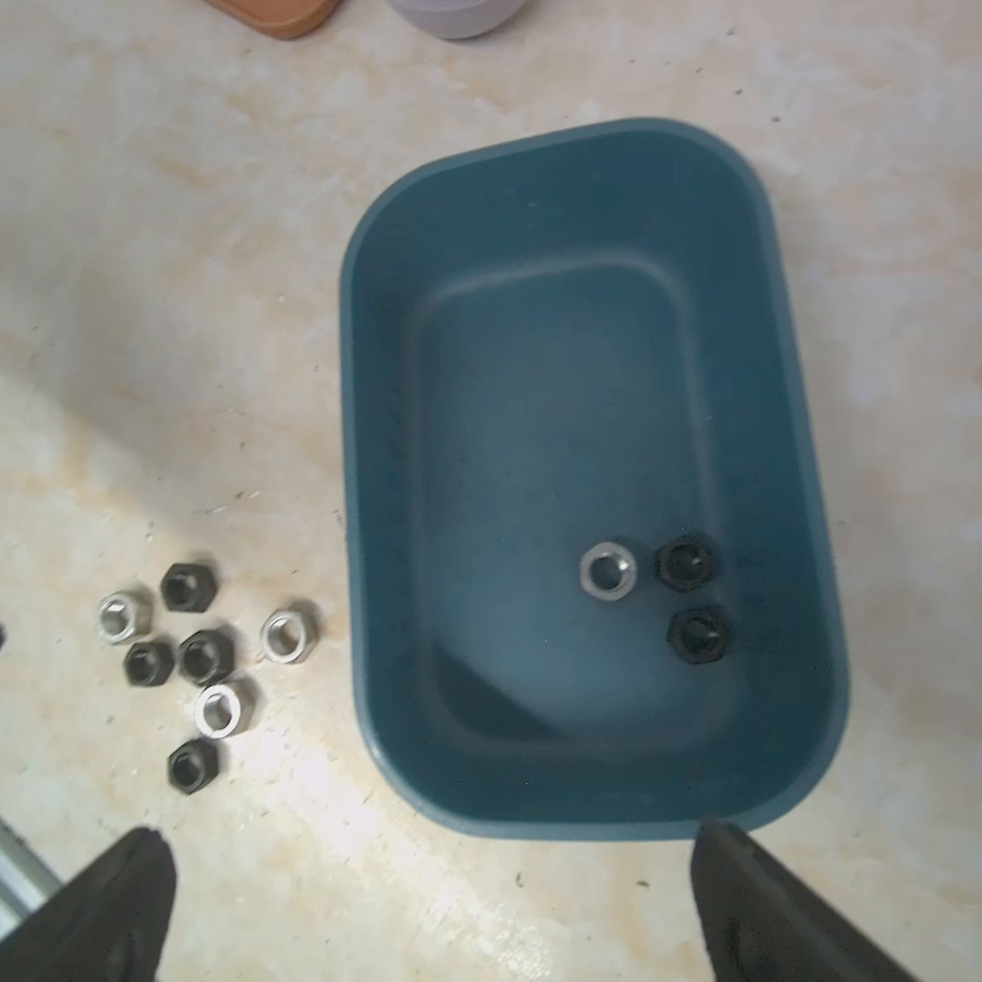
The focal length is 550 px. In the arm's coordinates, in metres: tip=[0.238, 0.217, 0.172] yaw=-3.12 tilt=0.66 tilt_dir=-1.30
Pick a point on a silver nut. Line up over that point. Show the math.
Silver nut: at (290, 639)
Where the gripper would land: (505, 710)
Error right in the picture ≈ -0.107 m
Error up in the picture ≈ 0.028 m
Picture right, in the arm's axes = (cos(yaw), sin(yaw)) = (cos(-3.12), sin(-3.12)) = (-1.000, -0.022)
Picture up, in the arm's axes = (-sin(yaw), cos(yaw)) = (0.022, -1.000)
Move = error right · picture right + error up · picture up = -0.107 · (-1.000, -0.022) + 0.028 · (0.022, -1.000) = (0.108, -0.026) m
Target = tip + move = (0.238, 0.217) + (0.108, -0.026) = (0.346, 0.191) m
Distance to move = √(0.108² + (-0.026)²) = 0.111 m
Lined up already (within 0.02 m)? 0.111 ≥ 0.02, so no
